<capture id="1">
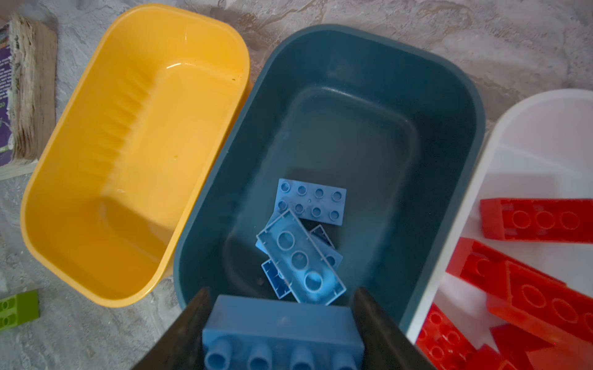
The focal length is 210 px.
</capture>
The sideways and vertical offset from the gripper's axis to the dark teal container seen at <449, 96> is 13 cm to the right and 7 cm up.
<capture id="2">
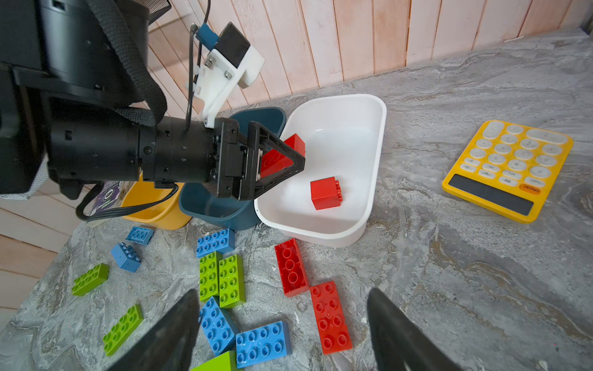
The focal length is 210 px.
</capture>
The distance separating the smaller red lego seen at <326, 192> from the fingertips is 22 cm.
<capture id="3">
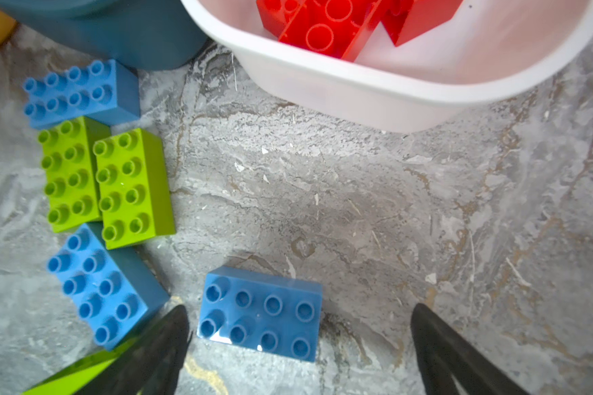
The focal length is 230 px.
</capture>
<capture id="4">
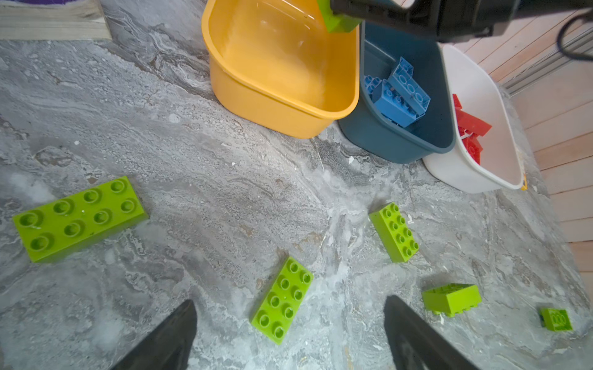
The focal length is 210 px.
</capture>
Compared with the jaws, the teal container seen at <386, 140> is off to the right.
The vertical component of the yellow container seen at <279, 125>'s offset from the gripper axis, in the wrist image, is 5 cm up.
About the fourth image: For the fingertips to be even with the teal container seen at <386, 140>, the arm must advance 20 cm.
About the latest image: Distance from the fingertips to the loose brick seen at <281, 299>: 10 cm.
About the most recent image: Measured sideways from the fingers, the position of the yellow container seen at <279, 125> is 1 cm to the left.
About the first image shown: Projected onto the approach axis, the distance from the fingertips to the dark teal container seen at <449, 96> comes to 10 cm.
